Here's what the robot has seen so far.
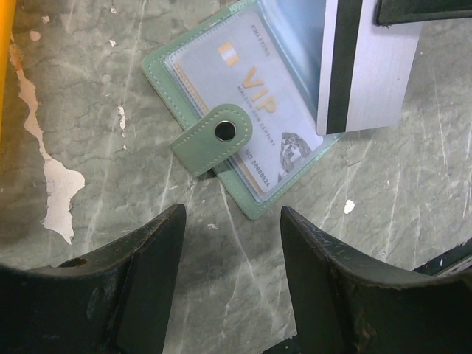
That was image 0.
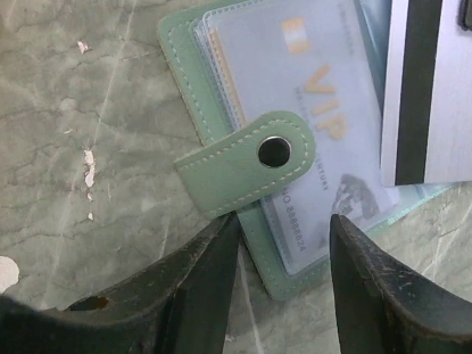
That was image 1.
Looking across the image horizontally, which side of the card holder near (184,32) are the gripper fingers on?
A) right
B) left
A

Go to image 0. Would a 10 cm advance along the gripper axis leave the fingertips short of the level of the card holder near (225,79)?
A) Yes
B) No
B

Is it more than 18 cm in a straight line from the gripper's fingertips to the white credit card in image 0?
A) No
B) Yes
A

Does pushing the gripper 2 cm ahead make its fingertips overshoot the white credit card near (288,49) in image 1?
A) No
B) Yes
A

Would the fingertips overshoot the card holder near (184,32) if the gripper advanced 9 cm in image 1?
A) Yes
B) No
A

